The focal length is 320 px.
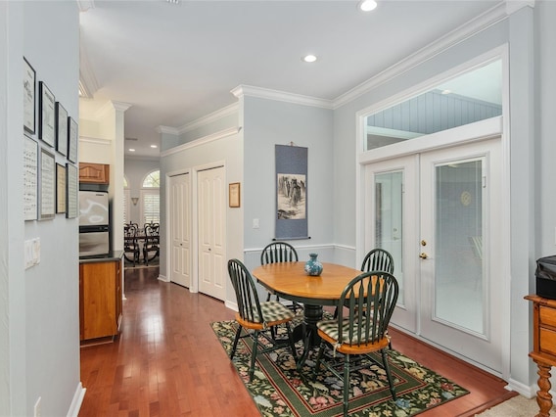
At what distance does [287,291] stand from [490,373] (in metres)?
1.85

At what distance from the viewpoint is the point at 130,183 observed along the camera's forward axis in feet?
31.7

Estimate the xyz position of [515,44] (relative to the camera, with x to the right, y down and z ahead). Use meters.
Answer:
(1.80, -1.24, 2.31)

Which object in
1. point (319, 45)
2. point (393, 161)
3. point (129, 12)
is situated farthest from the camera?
point (393, 161)

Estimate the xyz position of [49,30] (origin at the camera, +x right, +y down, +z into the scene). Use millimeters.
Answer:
(-1199, -934, 1716)

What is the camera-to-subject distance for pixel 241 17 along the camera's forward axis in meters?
2.65

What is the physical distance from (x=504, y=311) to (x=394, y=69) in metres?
2.64

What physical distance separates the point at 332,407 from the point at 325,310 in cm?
202

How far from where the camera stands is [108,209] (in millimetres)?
4272

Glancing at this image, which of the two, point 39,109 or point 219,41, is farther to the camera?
point 219,41

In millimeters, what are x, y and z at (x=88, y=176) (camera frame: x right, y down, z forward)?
(-2595, -437, 4460)

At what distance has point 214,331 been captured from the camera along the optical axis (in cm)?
363

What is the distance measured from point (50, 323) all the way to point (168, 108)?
4033mm

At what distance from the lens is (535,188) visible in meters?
2.25

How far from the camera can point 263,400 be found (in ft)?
7.44

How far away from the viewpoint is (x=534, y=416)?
1.99 m

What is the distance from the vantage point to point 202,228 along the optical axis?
530cm

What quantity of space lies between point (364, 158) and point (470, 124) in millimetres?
1431

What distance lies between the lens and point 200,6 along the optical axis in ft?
8.27

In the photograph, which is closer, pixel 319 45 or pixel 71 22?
pixel 71 22

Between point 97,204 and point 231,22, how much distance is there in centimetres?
278

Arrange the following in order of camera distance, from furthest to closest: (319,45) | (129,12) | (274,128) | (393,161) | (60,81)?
(274,128) → (393,161) → (319,45) → (129,12) → (60,81)
